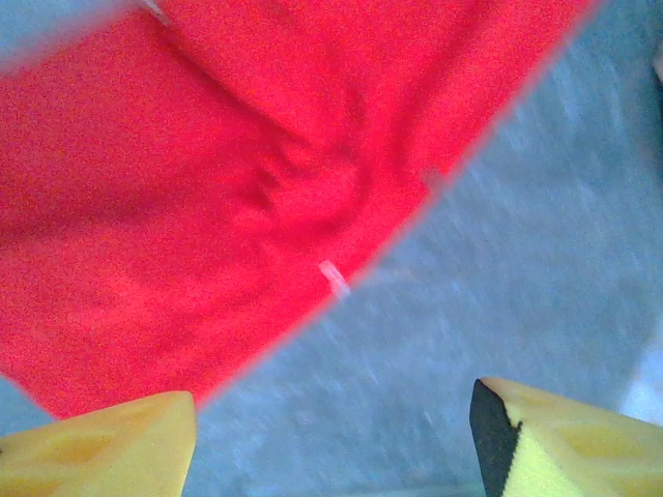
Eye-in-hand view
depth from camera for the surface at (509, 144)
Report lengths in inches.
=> Somewhere near 12.5 in.
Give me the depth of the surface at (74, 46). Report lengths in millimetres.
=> I'd say 165 mm.
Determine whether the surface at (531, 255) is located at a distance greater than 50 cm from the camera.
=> no
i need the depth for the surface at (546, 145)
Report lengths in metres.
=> It's roughly 0.343 m from the lens.
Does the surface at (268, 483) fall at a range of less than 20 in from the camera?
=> yes
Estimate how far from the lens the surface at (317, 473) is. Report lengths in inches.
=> 12.4 in or so.
